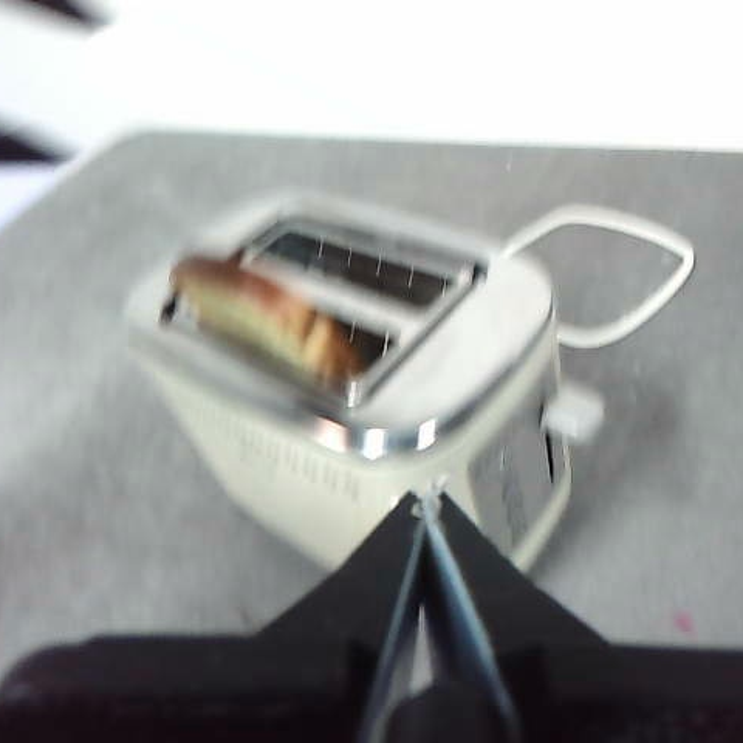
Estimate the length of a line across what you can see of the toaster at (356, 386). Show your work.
Real size ≈ 26.7 cm
Opposite edges: (129, 321), (568, 447)
Size in pixels = √((568 − 129)² + (447 − 321)²) = 457 px
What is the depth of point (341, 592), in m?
0.090
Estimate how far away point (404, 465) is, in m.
0.309
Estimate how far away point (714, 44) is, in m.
0.667
